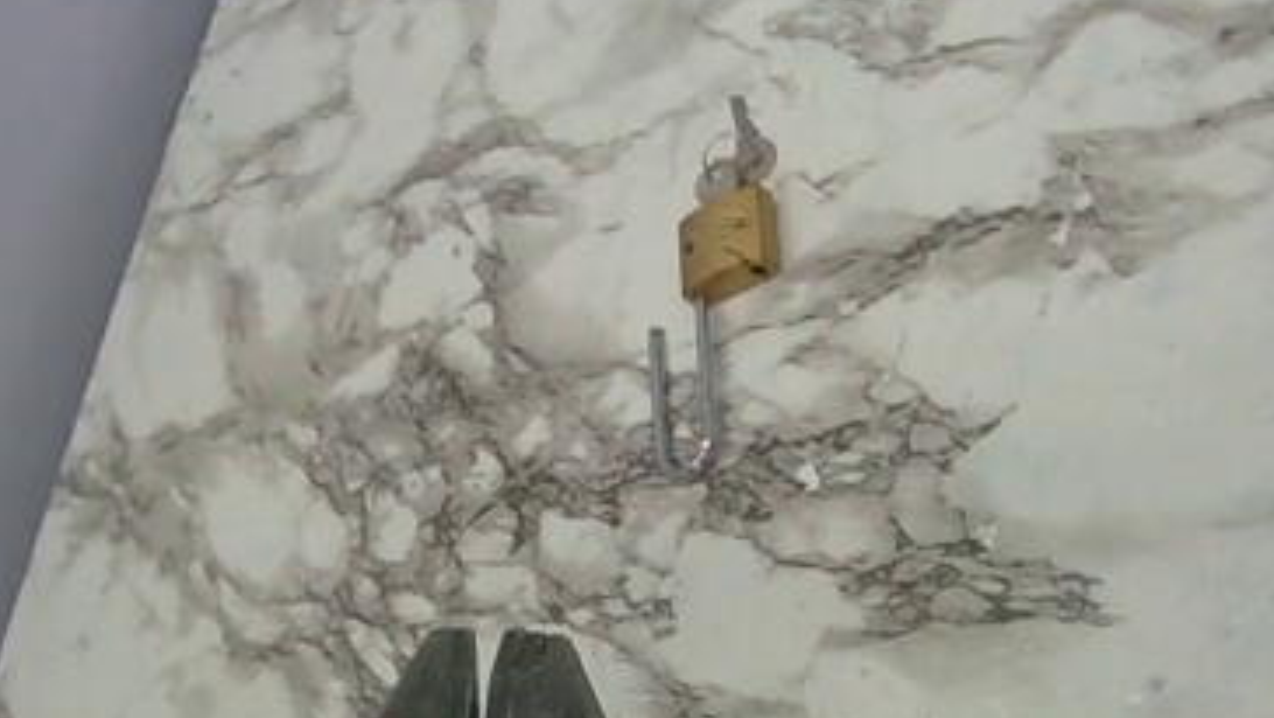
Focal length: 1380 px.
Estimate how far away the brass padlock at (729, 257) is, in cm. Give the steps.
Actual size ≈ 3.1 cm
Endpoints: (722, 193), (734, 297)
Apparent size = sqrt((734 - 722)^2 + (297 - 193)^2) = 105 px
Depth = focal length * actual size / apparent size = 1380 * 3.1 / 105 = 40.7 cm
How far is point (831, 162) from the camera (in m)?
0.390
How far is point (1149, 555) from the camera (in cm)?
29.4
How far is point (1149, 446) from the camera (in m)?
0.300
